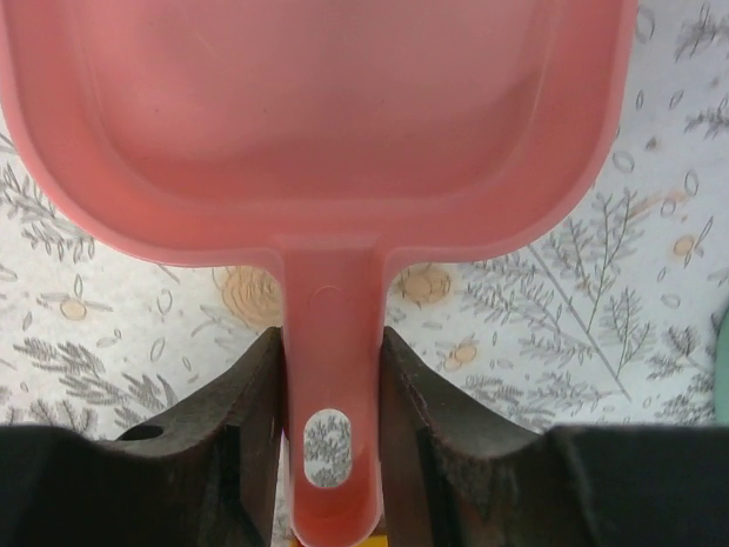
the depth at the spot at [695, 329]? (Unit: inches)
That's 9.6in.
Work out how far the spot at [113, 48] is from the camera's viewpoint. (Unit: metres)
I'd say 0.121m.
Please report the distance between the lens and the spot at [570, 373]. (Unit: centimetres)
It's 24.7cm away.
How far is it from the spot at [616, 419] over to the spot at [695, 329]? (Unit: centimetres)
My estimate is 6.3cm.
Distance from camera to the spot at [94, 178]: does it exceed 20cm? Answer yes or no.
no
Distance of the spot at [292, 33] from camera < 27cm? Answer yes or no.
yes
